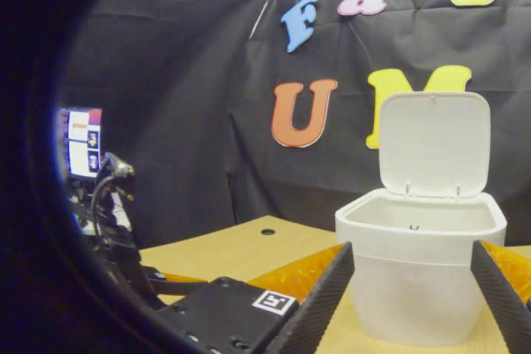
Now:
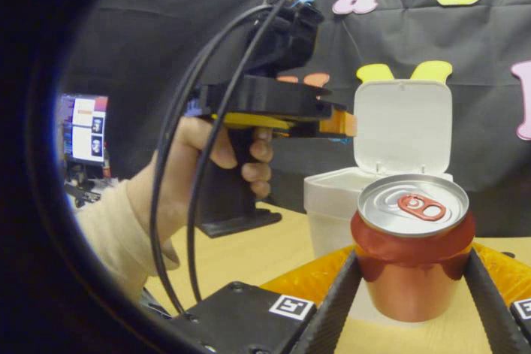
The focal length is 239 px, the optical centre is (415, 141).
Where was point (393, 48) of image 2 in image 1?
[407, 52]
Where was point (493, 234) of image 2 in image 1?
[517, 243]
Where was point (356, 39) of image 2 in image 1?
[365, 42]
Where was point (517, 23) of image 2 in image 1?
out of view
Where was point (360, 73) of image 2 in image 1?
[371, 79]
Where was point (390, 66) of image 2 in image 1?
[405, 71]
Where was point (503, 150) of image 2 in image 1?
[526, 158]
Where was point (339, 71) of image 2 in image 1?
[348, 76]
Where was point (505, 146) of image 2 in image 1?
[529, 154]
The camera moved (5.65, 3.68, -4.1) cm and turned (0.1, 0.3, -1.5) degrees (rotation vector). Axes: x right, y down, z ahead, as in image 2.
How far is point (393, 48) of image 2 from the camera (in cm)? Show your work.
Same point in image 1: (407, 52)
Lens distortion: too large to triangulate
Estimated depth ≈ 83.4 cm
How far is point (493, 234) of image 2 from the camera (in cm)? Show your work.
Same point in image 1: (517, 243)
Lens distortion: too large to triangulate
Estimated depth ≈ 70.8 cm
